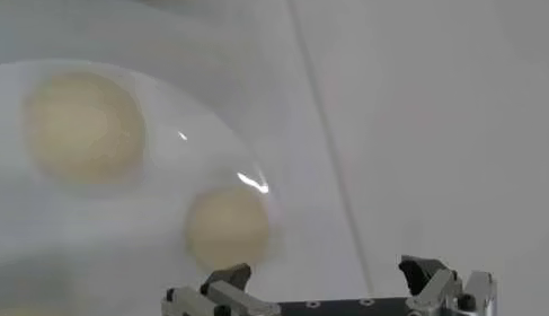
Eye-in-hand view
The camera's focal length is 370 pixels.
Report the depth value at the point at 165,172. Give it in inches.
13.8 inches from the camera.
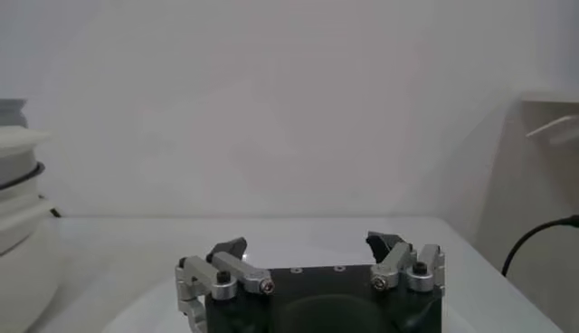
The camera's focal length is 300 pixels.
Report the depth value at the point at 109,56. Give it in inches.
19.3 inches from the camera.
